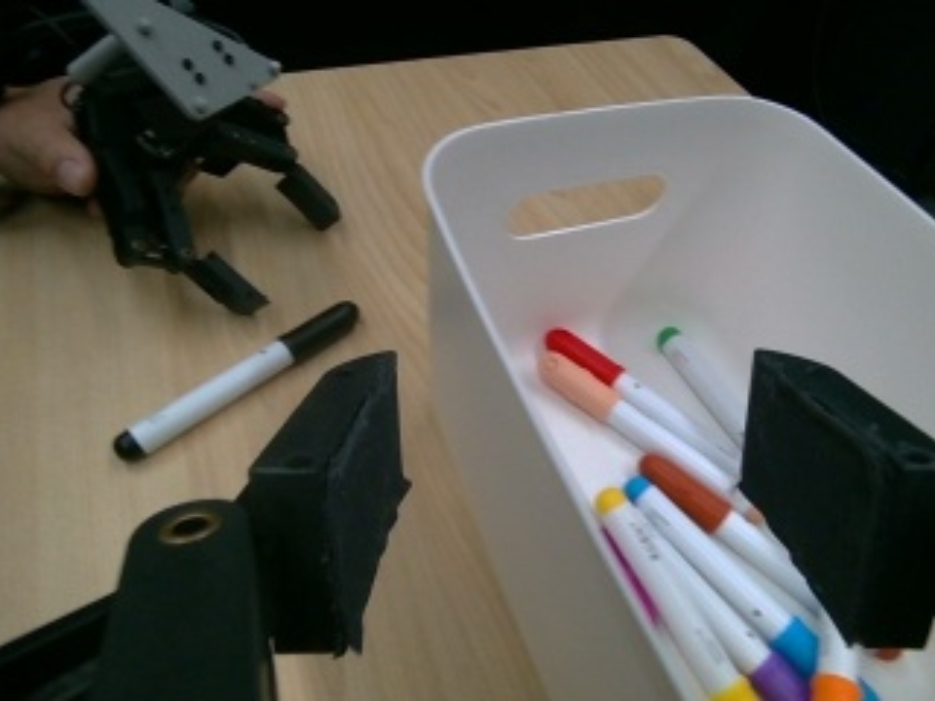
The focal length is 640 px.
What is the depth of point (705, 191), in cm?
31.2
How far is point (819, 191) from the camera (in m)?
0.278
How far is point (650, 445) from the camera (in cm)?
31.8
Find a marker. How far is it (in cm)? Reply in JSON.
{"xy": [319, 331], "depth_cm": 33.9}
